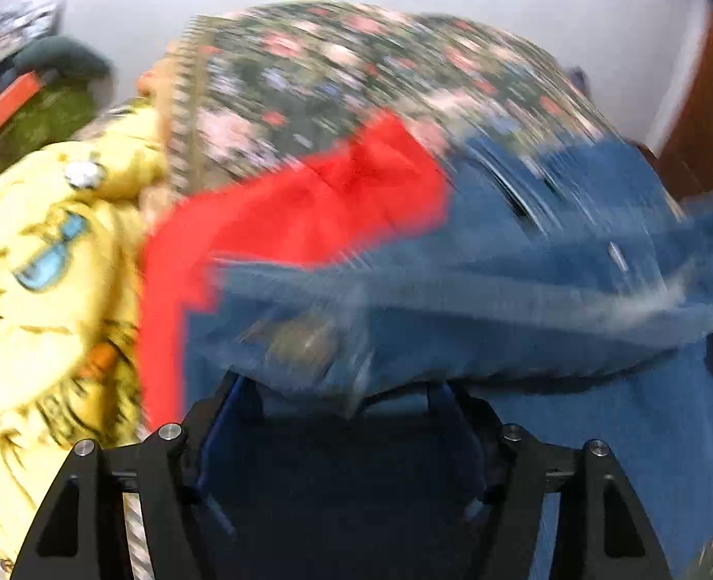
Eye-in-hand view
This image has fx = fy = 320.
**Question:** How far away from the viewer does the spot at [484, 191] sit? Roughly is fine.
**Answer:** 14 cm

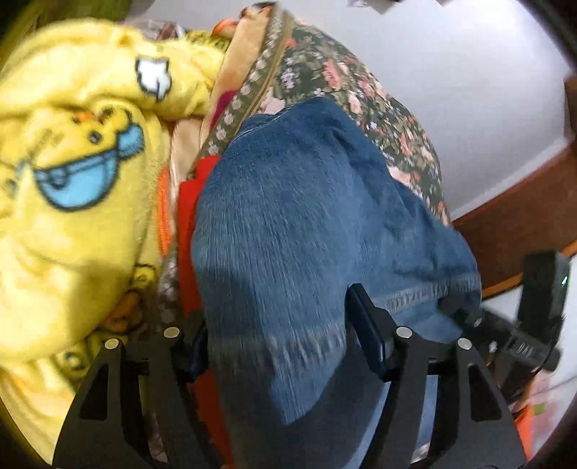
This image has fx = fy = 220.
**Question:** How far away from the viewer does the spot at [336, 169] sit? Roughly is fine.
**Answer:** 11 cm

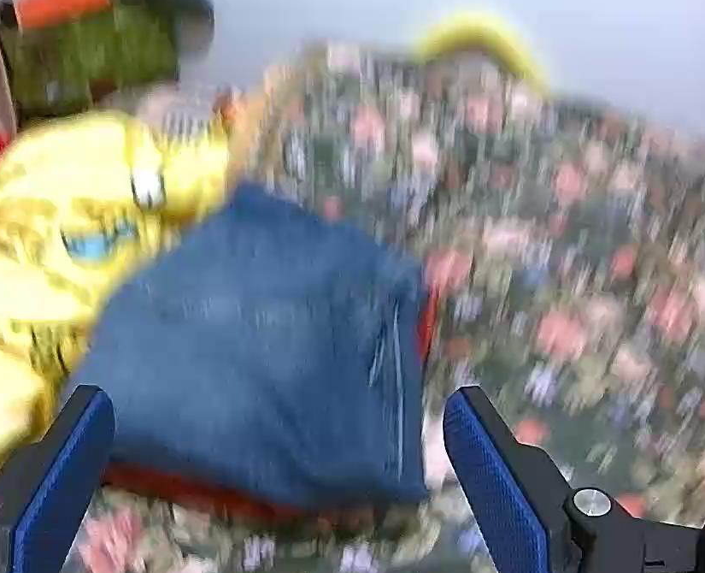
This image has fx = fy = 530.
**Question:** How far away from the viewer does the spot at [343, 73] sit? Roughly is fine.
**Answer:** 65 cm

